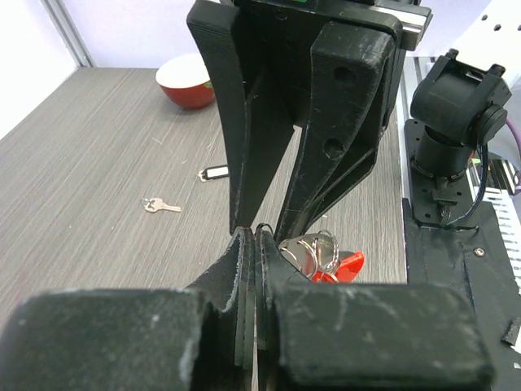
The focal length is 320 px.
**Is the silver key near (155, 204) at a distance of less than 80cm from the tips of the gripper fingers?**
yes

